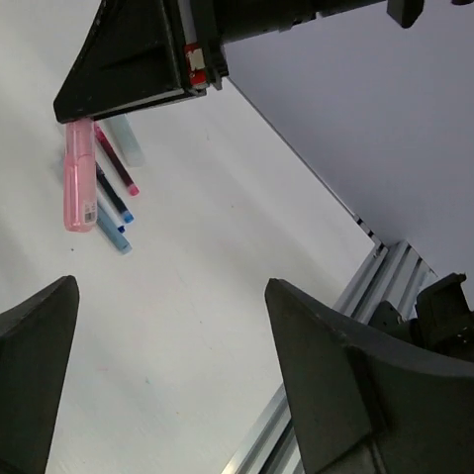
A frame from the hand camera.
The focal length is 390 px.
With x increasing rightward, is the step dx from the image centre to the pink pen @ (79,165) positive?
No
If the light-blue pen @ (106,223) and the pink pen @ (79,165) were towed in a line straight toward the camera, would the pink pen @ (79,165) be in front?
Yes
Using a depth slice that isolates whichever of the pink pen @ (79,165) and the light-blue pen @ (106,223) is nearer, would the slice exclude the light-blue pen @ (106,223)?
Yes
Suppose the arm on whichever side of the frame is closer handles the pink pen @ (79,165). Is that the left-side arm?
Yes
